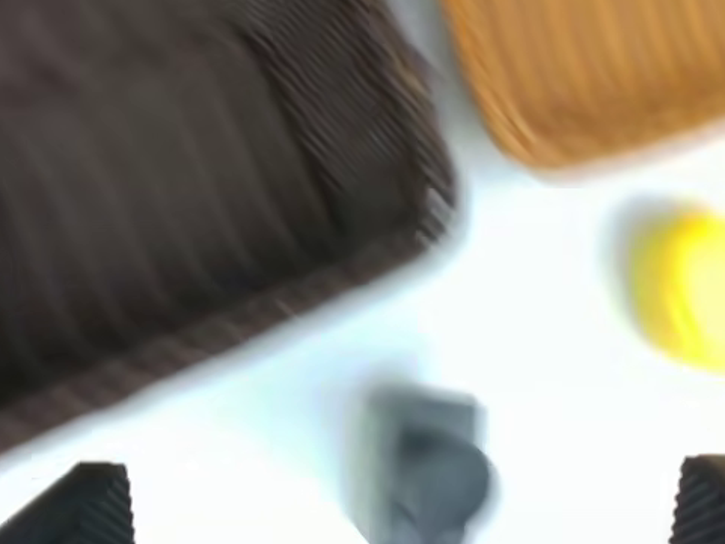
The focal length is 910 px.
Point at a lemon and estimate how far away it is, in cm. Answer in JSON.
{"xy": [701, 284], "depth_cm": 41.6}
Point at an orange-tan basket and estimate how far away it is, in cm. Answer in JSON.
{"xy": [641, 21], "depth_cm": 46.9}
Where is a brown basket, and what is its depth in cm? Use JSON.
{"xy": [385, 67], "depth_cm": 36.3}
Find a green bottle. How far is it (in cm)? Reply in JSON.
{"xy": [422, 478], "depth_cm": 31.8}
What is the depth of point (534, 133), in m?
0.39
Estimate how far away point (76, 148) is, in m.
0.41
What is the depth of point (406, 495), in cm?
32.3
